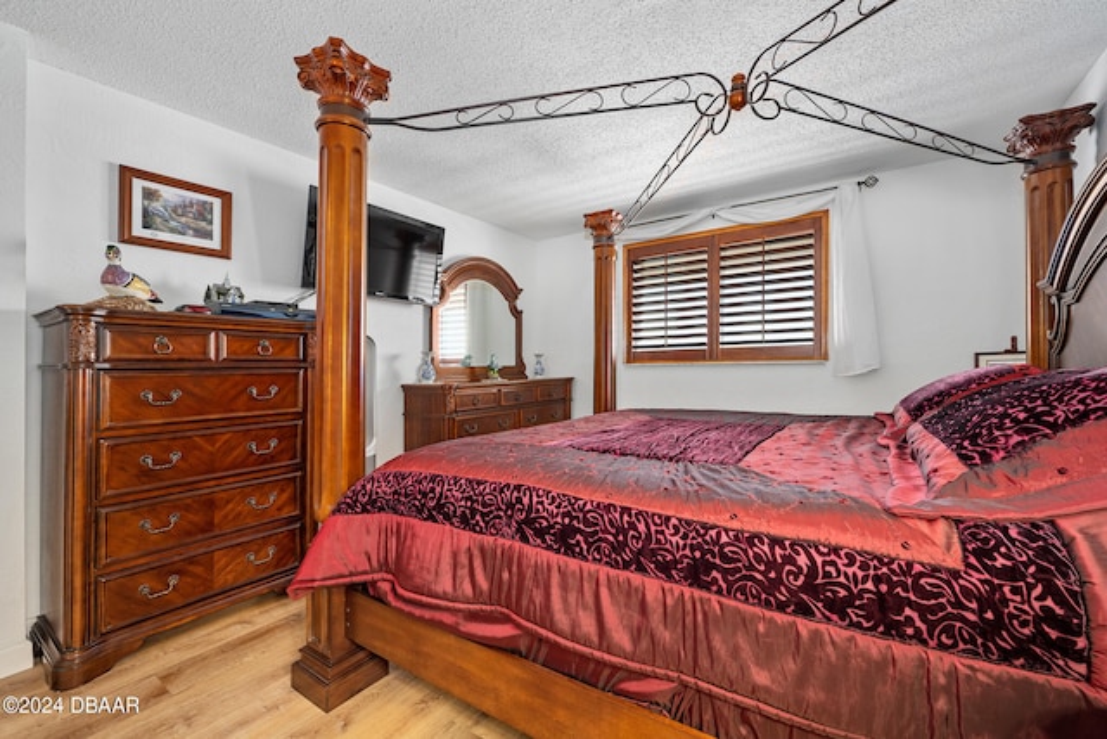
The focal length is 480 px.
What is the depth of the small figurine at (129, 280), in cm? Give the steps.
Edges: (108, 244), (158, 303)
Actual span ≈ 32.5 cm
Span in pixels = sqrt((158 - 108)^2 + (303 - 244)^2) = 77 px
Depth = focal length * actual span / span in pixels = 480 * 32.5 / 77 = 202.6 cm
